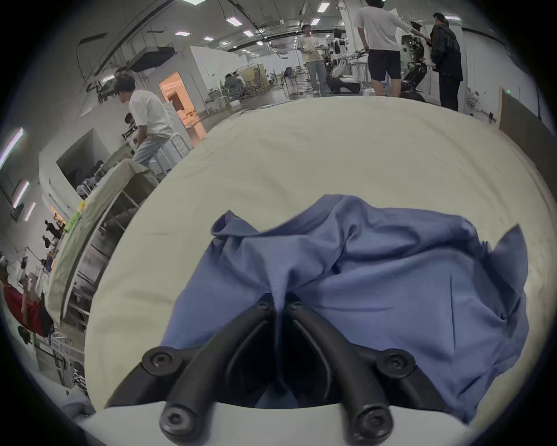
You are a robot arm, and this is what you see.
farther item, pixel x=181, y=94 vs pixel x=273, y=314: Pixel x=181, y=94.
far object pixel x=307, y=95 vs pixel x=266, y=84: Pixel x=266, y=84.
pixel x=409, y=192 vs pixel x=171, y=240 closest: Pixel x=409, y=192.
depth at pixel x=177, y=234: 8 inches.
